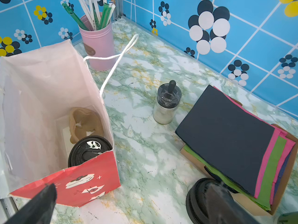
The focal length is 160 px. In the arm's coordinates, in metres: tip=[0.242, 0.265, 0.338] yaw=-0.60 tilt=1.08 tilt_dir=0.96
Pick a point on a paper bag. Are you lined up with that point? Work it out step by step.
Paper bag: pixel (39, 84)
Where the gripper would land if lowered vertically: (127, 213)
Gap right in the image ≈ -0.179 m
Gap up in the image ≈ 0.202 m
Image right, in the arm's axes = (cos(yaw), sin(yaw)) = (cos(-0.60), sin(-0.60)) = (0.825, -0.565)
Image up, in the arm's axes = (-sin(yaw), cos(yaw)) = (0.565, 0.825)
Move = gap right × image right + gap up × image up = -0.179 × (0.825, -0.565) + 0.202 × (0.565, 0.825) = (-0.034, 0.268) m
Goal = tip + move = (0.242, 0.265) + (-0.034, 0.268) = (0.208, 0.533) m
Distance to move = √((-0.034)² + 0.268²) = 0.270 m
Lined up (within 0.02 m)? 0.270 ≥ 0.02, so no
